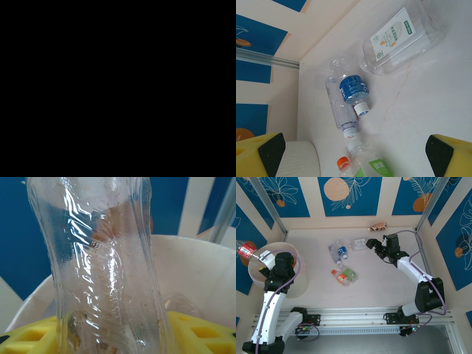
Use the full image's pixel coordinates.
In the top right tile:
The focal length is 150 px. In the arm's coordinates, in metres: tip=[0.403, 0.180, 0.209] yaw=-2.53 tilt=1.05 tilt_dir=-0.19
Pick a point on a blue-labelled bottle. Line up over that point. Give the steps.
Blue-labelled bottle: at (352, 90)
Where the gripper would land: (454, 128)
Gap right in the image ≈ -0.176 m
Gap up in the image ≈ 0.078 m
Image right, in the arm's axes = (cos(yaw), sin(yaw)) = (cos(-2.53), sin(-2.53)) = (-0.819, -0.574)
Image up, in the arm's axes = (-sin(yaw), cos(yaw)) = (0.574, -0.819)
Move = gap right × image right + gap up × image up = -0.176 × (-0.819, -0.574) + 0.078 × (0.574, -0.819) = (0.189, 0.037) m
New position = tip + move = (0.403, 0.180) + (0.189, 0.037) = (0.592, 0.217) m
Distance to move = √(0.189² + 0.037²) = 0.193 m
Already lined up (within 0.02 m)? 0.193 ≥ 0.02, so no
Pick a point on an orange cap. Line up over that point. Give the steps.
Orange cap: at (343, 162)
Where the gripper would land: (454, 128)
Gap right in the image ≈ -0.237 m
Gap up in the image ≈ -0.092 m
Image right, in the arm's axes = (cos(yaw), sin(yaw)) = (cos(-2.53), sin(-2.53)) = (-0.819, -0.574)
Image up, in the arm's axes = (-sin(yaw), cos(yaw)) = (0.574, -0.819)
Move = gap right × image right + gap up × image up = -0.237 × (-0.819, -0.574) + (-0.092) × (0.574, -0.819) = (0.141, 0.211) m
New position = tip + move = (0.403, 0.180) + (0.141, 0.211) = (0.544, 0.391) m
Distance to move = √(0.141² + 0.211²) = 0.254 m
Already lined up (within 0.02 m)? 0.254 ≥ 0.02, so no
